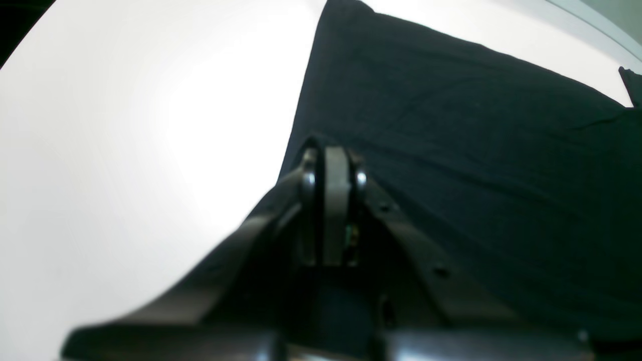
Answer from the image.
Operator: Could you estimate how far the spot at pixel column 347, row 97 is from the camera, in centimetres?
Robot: The camera is 26.2cm from the spot at pixel column 347, row 97.
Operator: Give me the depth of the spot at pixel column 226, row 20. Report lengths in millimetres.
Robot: Around 279mm.
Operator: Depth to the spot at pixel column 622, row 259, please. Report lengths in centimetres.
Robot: I'd say 24.2cm.
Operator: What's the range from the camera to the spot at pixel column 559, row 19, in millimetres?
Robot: 368mm from the camera.
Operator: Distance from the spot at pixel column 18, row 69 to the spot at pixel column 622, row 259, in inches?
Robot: Looks like 22.0in.
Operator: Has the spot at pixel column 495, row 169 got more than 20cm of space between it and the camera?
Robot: Yes.
